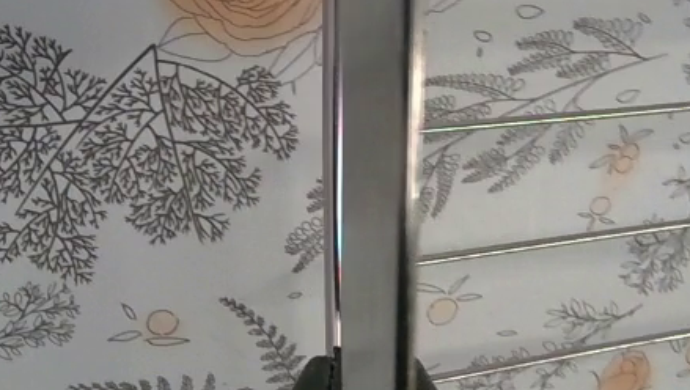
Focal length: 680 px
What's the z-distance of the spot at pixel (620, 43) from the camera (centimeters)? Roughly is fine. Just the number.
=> 17
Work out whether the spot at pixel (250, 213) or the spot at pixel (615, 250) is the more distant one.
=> spot at pixel (615, 250)
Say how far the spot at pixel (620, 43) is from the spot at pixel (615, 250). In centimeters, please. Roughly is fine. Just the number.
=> 6
